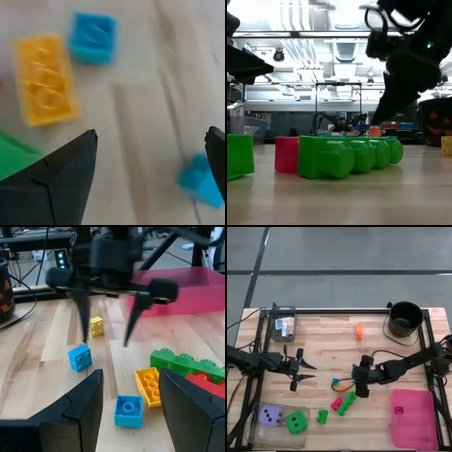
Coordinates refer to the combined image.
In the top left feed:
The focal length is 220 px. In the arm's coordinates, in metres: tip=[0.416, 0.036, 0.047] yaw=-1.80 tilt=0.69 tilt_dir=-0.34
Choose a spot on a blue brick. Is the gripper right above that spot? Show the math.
Blue brick: at (202, 179)
Going straight down, the gripper lands at: (141, 153)
Error right in the image ≈ 0.036 m
Error up in the image ≈ -0.018 m
Image right, in the arm's axes = (cos(yaw), sin(yaw)) = (cos(-1.80), sin(-1.80)) = (-0.227, -0.974)
Image up, in the arm's axes = (-sin(yaw), cos(yaw)) = (0.974, -0.227)
Move = error right · image right + error up · image up = 0.036 · (-0.227, -0.974) + (-0.018) · (0.974, -0.227) = (-0.026, -0.031) m
Goal = tip + move = (0.416, 0.036) + (-0.026, -0.031) = (0.390, 0.005) m
Distance to move = √((-0.026)² + (-0.031)²) = 0.040 m
Lined up (within 0.02 m)? 0.040 ≥ 0.02, so no
